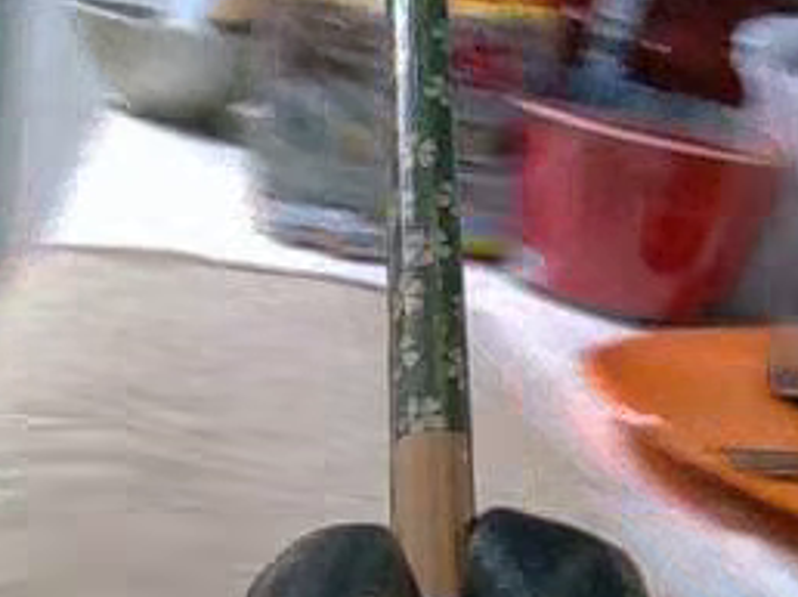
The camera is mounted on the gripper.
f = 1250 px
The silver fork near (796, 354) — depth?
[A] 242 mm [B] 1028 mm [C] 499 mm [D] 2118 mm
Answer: C
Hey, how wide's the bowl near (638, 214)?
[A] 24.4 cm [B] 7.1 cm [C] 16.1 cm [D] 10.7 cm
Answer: D
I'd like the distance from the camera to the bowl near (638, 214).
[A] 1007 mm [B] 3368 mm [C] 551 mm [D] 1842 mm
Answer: C
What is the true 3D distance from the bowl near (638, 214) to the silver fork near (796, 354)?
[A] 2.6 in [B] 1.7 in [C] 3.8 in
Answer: C
